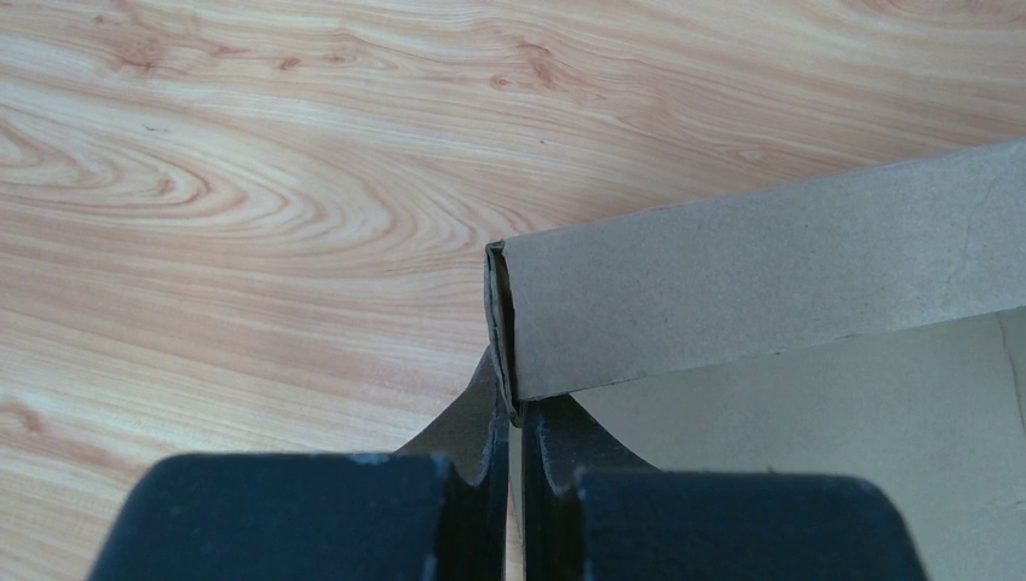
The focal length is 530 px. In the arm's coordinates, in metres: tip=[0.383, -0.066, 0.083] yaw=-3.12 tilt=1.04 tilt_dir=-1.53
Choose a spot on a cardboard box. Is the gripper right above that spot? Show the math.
Cardboard box: pixel (785, 321)
Going straight down, the gripper lands at: (517, 356)
Error right in the picture: about 0.051 m
Error up in the picture: about 0.006 m
Picture right, in the arm's axes = (cos(yaw), sin(yaw)) = (cos(-3.12), sin(-3.12)) = (-1.000, -0.022)
Picture up, in the arm's axes = (-sin(yaw), cos(yaw)) = (0.022, -1.000)
Move = error right * picture right + error up * picture up = 0.051 * (-1.000, -0.022) + 0.006 * (0.022, -1.000) = (-0.051, -0.007) m
Target = tip + move = (0.383, -0.066) + (-0.051, -0.007) = (0.332, -0.073) m
Distance to move = sqrt((-0.051)^2 + (-0.007)^2) = 0.051 m
Lined up (within 0.02 m)? 0.051 >= 0.02, so no
